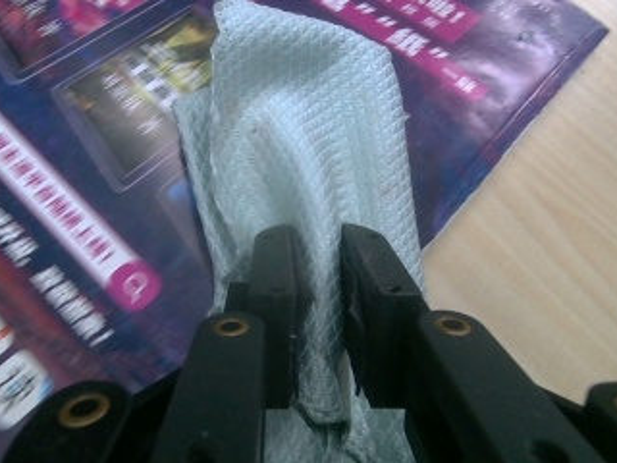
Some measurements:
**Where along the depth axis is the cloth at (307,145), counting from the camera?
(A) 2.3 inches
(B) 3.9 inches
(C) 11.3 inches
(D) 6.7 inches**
B

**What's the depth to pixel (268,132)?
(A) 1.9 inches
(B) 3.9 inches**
B

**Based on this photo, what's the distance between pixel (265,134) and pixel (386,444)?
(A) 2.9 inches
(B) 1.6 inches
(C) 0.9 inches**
A

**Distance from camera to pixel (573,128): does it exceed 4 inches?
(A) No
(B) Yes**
B

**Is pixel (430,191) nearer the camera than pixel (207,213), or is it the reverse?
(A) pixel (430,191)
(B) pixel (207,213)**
B

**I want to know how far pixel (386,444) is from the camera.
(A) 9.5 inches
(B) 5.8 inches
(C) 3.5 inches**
C

